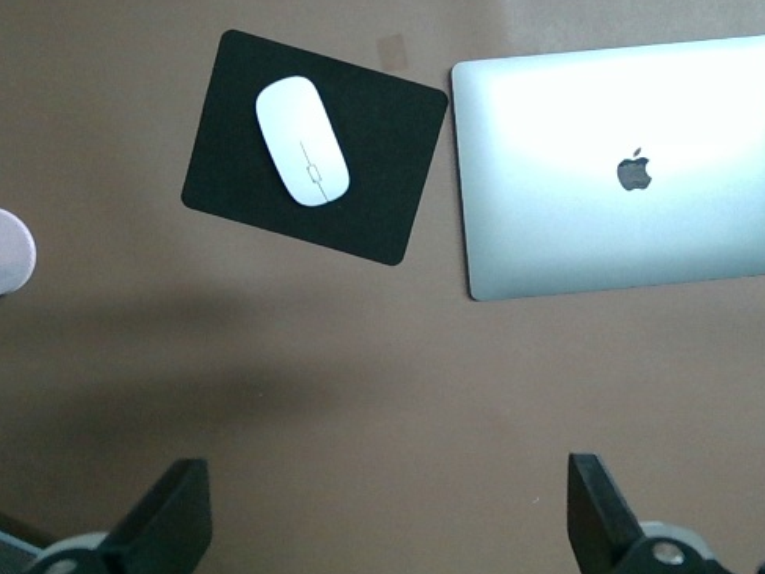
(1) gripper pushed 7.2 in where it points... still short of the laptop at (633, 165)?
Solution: Yep
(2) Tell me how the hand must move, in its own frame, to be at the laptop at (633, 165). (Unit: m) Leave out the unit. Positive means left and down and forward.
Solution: (-0.189, -0.094, 0.381)
